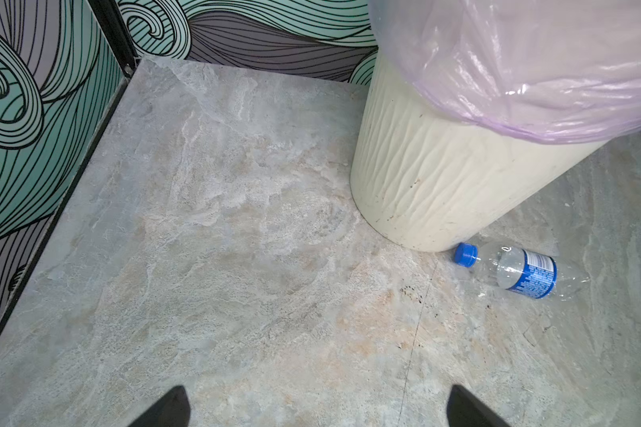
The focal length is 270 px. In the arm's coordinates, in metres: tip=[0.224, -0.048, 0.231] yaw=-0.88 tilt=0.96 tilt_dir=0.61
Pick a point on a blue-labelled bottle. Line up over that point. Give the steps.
Blue-labelled bottle: pixel (532, 274)
Where the gripper would land: (292, 397)
Error right in the picture ≈ 0.299 m
Error up in the picture ≈ 0.128 m
Picture right, in the arm's axes = (cos(yaw), sin(yaw)) = (cos(-0.88), sin(-0.88)) = (0.637, -0.771)
Picture up, in the arm's axes = (-sin(yaw), cos(yaw)) = (0.771, 0.637)
Move = error right · picture right + error up · picture up = 0.299 · (0.637, -0.771) + 0.128 · (0.771, 0.637) = (0.289, -0.149) m
New position = tip + move = (0.224, -0.048) + (0.289, -0.149) = (0.513, -0.197) m
Distance to move = √(0.289² + (-0.149)²) = 0.325 m
Lined up before moving (within 0.02 m)? 0.325 ≥ 0.02, so no
